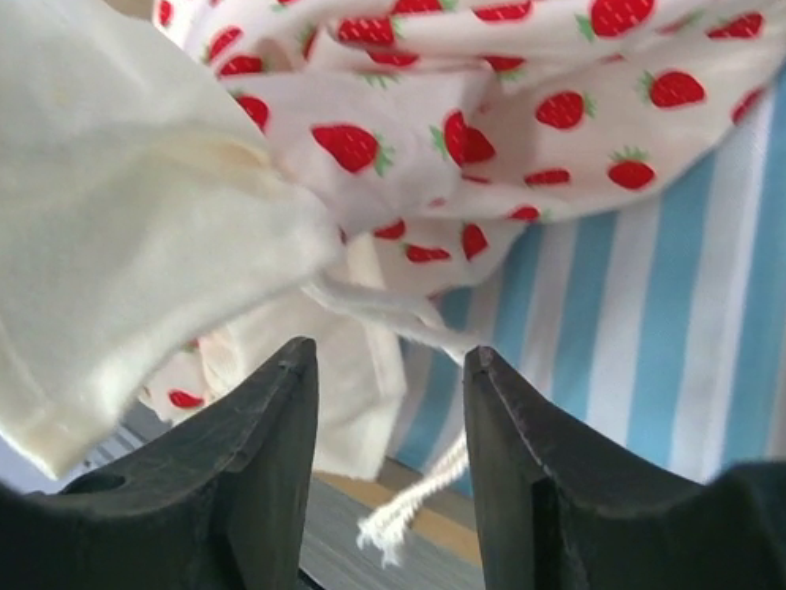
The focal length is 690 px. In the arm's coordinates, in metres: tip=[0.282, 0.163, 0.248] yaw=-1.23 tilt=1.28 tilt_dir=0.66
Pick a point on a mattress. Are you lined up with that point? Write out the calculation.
Mattress: at (646, 306)
Going straight down, the gripper lands at: (678, 400)
Error right in the image ~ -0.009 m
Error up in the image ~ 0.036 m
Image right, in the arm's axes = (cos(yaw), sin(yaw)) = (cos(-1.23), sin(-1.23)) = (0.334, -0.942)
Image up, in the arm's axes = (-sin(yaw), cos(yaw)) = (0.942, 0.334)
Move = error right * image right + error up * image up = -0.009 * (0.334, -0.942) + 0.036 * (0.942, 0.334) = (0.031, 0.021) m
Target = tip + move = (0.282, 0.163) + (0.031, 0.021) = (0.313, 0.184) m
Length of the move = sqrt(0.031**2 + 0.021**2) = 0.037 m
Lined up (within 0.02 m)? 0.037 >= 0.02, so no
